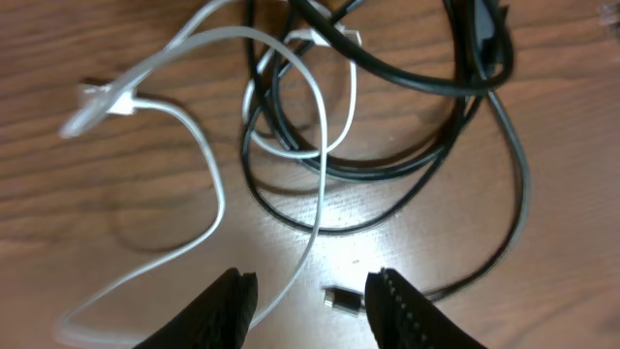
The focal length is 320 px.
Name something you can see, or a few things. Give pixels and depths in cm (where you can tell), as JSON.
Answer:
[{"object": "white cable", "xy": [221, 203]}, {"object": "small black plug", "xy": [341, 300], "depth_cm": 23.1}]

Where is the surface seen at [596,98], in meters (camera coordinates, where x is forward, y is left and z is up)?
(0.199, -0.182, 0.049)

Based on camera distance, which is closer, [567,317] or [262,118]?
[262,118]

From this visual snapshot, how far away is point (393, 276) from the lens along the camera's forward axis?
0.281ft

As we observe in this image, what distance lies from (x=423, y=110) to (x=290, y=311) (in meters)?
0.17

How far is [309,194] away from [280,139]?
0.04 meters

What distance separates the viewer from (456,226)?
0.726 feet

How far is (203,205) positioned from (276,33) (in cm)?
10.9

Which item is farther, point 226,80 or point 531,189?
point 531,189

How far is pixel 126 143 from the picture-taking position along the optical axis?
0.581ft

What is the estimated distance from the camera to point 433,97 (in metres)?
0.19

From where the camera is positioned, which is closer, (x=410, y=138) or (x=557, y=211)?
(x=410, y=138)

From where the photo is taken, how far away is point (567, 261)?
0.803 feet

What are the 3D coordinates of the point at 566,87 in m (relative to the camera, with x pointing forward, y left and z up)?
(0.194, -0.159, 0.054)

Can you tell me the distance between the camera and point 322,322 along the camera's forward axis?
9.40 inches

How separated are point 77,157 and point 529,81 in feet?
0.89

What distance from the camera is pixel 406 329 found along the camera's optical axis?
2.78 inches

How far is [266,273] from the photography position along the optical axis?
218mm
